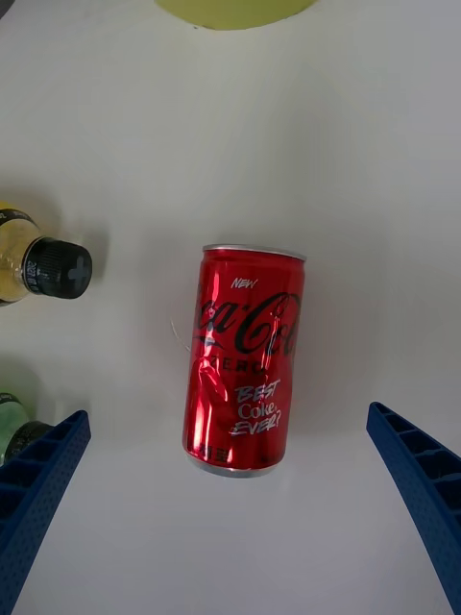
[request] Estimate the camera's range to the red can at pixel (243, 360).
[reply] About 165 mm
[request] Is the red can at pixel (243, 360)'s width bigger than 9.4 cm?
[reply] No
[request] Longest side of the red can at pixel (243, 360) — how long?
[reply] About 100 mm
